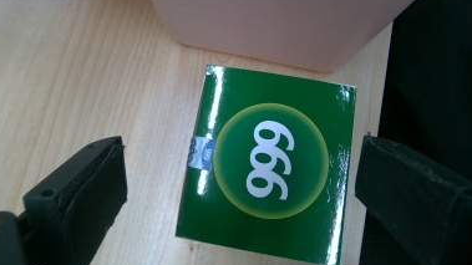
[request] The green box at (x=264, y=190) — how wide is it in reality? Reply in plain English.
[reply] A grasp on the green box at (x=264, y=190) requires a jaw opening of about 7.5 centimeters.
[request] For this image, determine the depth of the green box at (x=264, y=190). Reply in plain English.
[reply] Looking through the camera, the green box at (x=264, y=190) is about 12.6 centimeters away.
